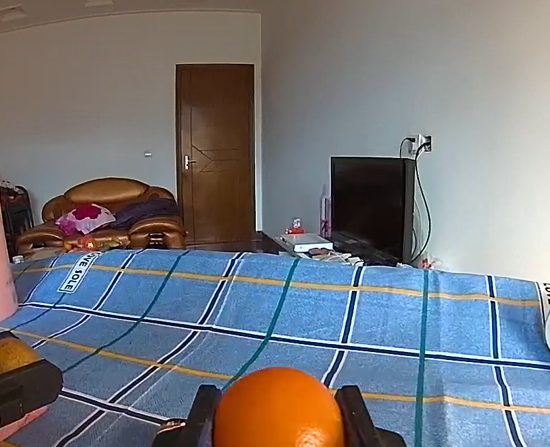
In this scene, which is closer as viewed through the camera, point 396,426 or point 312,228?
point 396,426

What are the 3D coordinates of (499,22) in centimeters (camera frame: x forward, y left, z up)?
(116.5, -77.8, 74.7)

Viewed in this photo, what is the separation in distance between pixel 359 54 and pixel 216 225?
280.9cm

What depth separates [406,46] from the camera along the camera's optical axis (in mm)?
1766

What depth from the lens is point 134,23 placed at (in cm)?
396.5

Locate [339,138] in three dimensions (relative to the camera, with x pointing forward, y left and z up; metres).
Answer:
(2.597, -0.410, 0.558)

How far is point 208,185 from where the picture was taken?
4.524m

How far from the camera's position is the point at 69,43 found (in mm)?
3781

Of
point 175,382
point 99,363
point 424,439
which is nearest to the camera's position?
point 424,439

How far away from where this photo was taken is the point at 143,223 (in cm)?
340.3

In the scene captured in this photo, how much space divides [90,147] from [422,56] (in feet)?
11.467

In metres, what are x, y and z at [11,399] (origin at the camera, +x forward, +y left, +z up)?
(0.114, 0.095, -0.059)

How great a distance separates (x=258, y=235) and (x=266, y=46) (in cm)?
214.6

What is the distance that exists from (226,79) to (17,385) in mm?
4641

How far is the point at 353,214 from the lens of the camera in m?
2.051

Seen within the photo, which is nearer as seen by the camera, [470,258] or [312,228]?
[470,258]

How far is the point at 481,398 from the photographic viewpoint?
0.278m

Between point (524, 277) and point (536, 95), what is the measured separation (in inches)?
23.58

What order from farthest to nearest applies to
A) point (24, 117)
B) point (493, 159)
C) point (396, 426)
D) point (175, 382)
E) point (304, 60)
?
point (24, 117)
point (304, 60)
point (493, 159)
point (175, 382)
point (396, 426)

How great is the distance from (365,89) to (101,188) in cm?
272.7

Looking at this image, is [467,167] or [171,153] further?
[171,153]

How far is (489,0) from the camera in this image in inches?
46.87

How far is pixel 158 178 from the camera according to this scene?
4.287 meters
